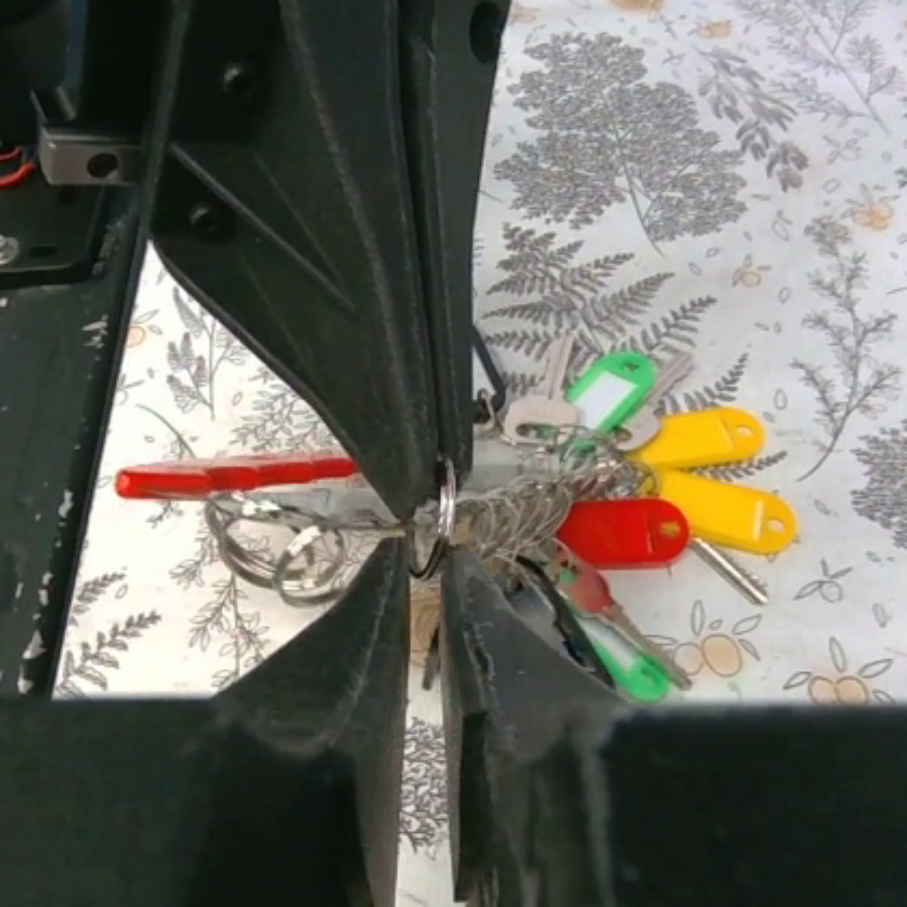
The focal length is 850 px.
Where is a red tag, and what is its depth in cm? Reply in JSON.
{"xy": [616, 534], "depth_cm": 25.8}
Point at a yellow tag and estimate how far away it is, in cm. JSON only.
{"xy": [707, 437], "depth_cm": 28.1}
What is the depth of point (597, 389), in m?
0.292
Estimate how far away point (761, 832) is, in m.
0.031
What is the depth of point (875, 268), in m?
0.326
